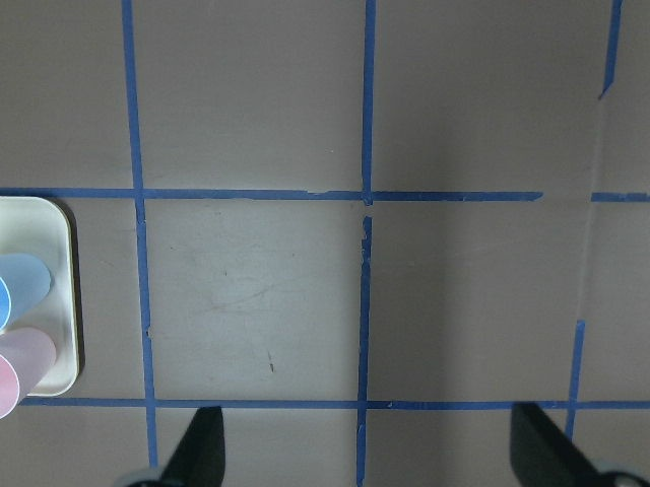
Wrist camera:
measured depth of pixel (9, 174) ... 48.6 centimeters
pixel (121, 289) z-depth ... 51.3 centimeters
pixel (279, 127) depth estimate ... 48.0 centimeters
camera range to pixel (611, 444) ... 55.8 centimeters
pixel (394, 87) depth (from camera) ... 47.2 centimeters
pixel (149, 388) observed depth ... 53.7 centimeters
